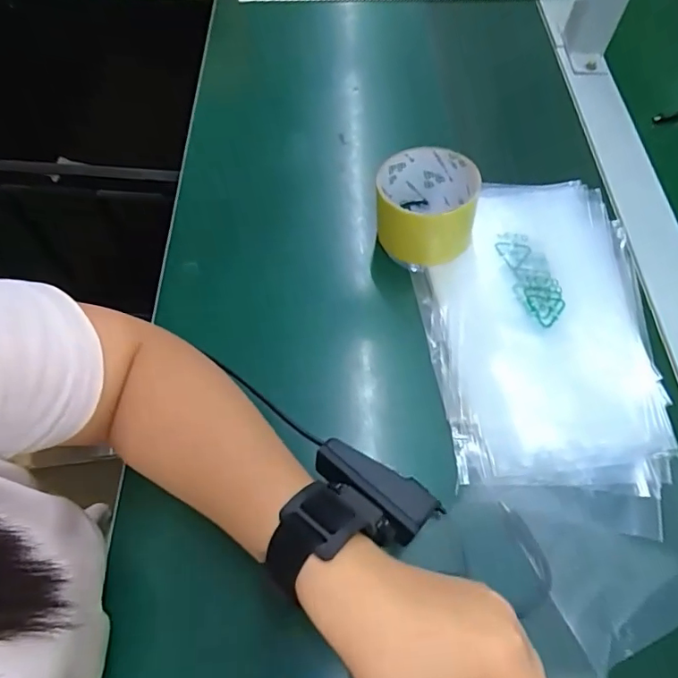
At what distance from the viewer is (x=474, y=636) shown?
0.211 meters

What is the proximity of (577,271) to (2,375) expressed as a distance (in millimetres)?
403

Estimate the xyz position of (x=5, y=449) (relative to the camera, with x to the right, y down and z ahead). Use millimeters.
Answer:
(-158, 52, 243)

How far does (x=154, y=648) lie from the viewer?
13.42 inches

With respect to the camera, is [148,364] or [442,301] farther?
[442,301]

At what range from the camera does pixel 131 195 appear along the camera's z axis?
2.184ft

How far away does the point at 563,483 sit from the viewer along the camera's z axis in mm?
346

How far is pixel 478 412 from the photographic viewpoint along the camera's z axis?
0.367 meters

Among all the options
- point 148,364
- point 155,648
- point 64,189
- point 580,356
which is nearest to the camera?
point 148,364

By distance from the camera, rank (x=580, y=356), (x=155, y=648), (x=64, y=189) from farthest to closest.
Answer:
(x=64, y=189) → (x=580, y=356) → (x=155, y=648)

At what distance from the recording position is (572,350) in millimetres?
387

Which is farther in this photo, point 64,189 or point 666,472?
point 64,189

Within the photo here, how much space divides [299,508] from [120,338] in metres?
0.149

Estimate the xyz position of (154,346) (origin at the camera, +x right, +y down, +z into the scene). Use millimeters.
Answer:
(-114, 5, 315)

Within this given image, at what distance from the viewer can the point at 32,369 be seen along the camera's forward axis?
0.239m

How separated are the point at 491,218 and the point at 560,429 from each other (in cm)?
19.5

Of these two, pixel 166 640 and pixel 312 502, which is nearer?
pixel 312 502

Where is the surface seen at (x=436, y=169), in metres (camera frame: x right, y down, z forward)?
(0.084, -0.145, 0.439)

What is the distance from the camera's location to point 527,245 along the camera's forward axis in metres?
0.435

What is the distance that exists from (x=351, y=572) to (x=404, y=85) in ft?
2.310

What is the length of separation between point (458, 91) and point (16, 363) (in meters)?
0.720

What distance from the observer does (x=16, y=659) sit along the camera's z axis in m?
0.195

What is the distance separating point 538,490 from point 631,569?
6.8cm
